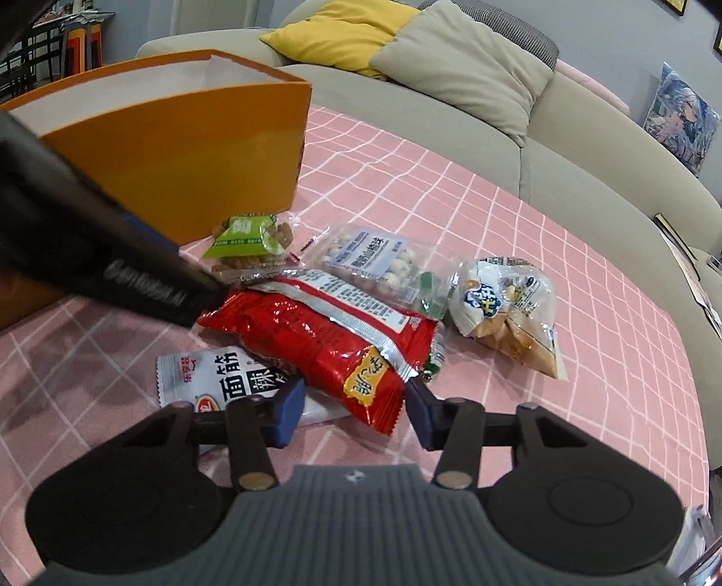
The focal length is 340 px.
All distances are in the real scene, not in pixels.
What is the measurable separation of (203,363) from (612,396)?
32.0 cm

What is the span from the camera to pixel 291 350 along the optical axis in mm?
159

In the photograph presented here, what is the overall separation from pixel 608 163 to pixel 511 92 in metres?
0.44

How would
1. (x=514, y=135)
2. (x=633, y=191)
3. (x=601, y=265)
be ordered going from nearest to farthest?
1. (x=601, y=265)
2. (x=514, y=135)
3. (x=633, y=191)

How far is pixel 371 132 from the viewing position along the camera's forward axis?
1.511 feet

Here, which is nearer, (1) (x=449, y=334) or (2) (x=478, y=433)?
(2) (x=478, y=433)

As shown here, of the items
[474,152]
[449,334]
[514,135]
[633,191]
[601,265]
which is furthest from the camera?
[633,191]

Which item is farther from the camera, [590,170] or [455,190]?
[590,170]

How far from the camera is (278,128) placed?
0.21m

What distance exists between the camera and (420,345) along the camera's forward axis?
17.7cm

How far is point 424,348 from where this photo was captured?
0.18m

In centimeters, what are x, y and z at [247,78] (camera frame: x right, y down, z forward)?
(-10.4, -21.4, 25.5)

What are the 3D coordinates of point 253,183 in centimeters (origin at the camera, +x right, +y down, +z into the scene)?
(-7.9, -9.2, 23.6)

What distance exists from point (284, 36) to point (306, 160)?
0.76 metres

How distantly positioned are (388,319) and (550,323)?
112 millimetres

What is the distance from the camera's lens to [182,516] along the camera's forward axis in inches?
1.68

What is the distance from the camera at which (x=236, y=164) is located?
213 millimetres

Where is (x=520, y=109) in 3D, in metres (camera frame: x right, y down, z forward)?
(0.433, -0.520, 0.714)

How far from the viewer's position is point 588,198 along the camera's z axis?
58.8 centimetres

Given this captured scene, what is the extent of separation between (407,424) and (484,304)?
0.283 feet

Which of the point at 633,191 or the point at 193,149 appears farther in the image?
the point at 633,191

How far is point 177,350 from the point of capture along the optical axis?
176 mm

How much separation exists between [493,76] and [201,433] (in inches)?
38.54
